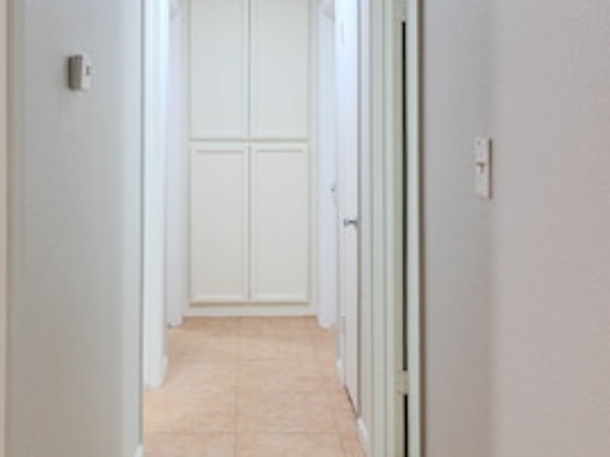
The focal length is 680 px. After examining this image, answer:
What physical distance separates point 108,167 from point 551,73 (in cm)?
135

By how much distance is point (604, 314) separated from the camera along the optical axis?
1037 millimetres

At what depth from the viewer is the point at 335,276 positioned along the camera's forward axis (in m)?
3.98

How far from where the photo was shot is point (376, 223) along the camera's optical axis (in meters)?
2.78

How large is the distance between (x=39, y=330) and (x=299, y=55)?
11.6 ft

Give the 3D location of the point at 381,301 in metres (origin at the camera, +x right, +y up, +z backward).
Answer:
(0.29, -0.27, -2.81)

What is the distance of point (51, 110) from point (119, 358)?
1205 mm

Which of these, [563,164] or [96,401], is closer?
[563,164]

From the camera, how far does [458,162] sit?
1.63m

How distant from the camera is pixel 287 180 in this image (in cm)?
468

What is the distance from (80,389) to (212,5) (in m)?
3.29

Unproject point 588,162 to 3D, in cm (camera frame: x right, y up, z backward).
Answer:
(41, 10, -104)

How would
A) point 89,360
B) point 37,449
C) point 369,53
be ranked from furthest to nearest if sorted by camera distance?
1. point 369,53
2. point 89,360
3. point 37,449

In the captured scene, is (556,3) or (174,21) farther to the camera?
(174,21)

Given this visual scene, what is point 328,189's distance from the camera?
4.22m

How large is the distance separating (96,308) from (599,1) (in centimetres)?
149

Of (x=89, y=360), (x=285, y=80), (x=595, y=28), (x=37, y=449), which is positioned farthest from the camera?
(x=285, y=80)

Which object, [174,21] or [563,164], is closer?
[563,164]

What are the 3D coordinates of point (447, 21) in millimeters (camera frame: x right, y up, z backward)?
(348, 515, -1658)

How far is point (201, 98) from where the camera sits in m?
4.53

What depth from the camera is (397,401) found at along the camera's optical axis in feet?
9.43

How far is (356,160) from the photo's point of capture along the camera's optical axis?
301 centimetres

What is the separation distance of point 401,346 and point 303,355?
1323mm
